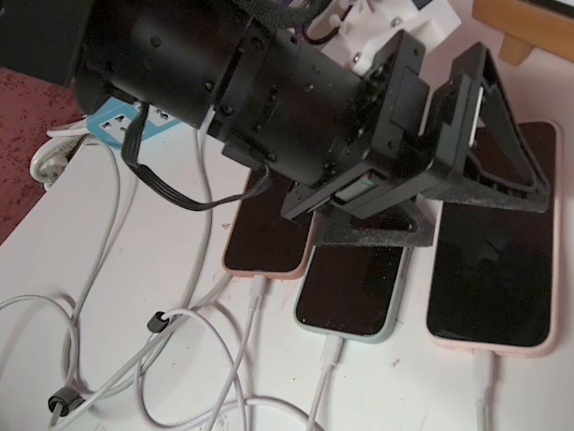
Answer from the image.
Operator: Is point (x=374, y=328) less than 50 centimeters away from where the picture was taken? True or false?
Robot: true
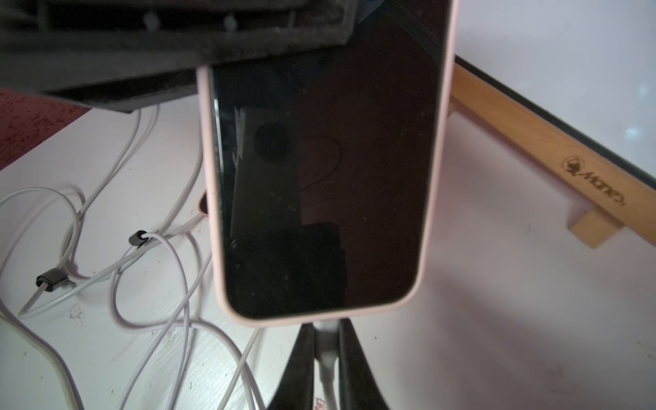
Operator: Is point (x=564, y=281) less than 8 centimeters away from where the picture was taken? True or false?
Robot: false
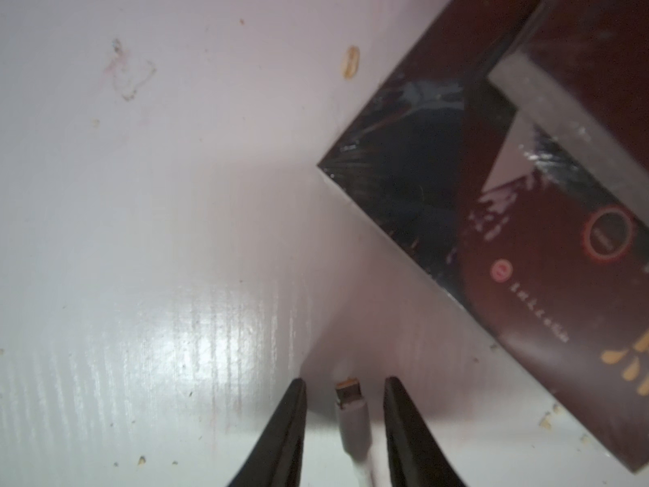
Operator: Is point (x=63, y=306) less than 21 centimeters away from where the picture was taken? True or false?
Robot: true
